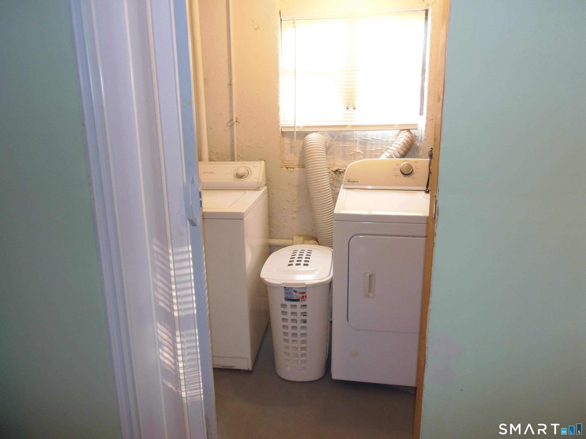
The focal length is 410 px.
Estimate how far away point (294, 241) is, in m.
2.703
